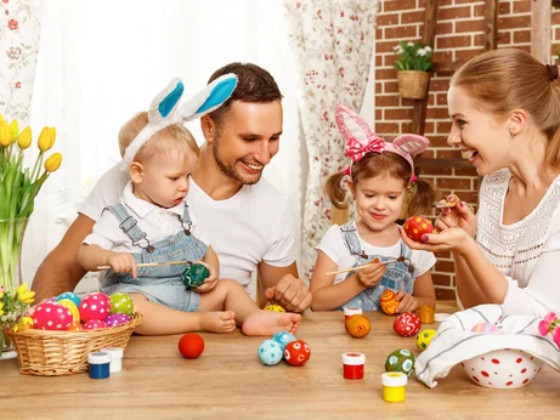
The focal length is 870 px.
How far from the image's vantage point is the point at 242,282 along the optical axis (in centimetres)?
283

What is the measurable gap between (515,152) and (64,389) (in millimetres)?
1252

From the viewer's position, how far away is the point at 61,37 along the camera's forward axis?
3828 millimetres

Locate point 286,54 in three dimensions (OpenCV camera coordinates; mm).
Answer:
(34, -880, 4926)

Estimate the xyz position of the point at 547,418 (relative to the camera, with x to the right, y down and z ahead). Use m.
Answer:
(0.45, 0.35, 1.46)

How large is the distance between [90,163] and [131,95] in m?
0.38

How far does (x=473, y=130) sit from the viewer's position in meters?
2.20

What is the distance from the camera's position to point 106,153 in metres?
4.03

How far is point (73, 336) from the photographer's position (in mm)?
1687

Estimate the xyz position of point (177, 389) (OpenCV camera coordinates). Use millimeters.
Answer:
(-189, 332, 1620)

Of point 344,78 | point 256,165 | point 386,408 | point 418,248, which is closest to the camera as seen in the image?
point 386,408

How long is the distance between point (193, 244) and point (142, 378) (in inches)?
25.1

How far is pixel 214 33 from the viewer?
177 inches

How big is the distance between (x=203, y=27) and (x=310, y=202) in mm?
1149

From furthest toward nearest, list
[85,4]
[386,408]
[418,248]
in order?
[85,4], [418,248], [386,408]

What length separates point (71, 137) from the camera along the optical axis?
12.9 ft

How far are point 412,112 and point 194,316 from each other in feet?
12.3

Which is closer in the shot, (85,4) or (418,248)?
(418,248)

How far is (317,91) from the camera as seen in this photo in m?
4.91

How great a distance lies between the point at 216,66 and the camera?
14.8 ft

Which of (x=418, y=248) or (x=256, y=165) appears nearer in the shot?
(x=418, y=248)

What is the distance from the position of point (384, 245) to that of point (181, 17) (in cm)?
208

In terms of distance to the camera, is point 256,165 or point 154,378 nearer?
point 154,378
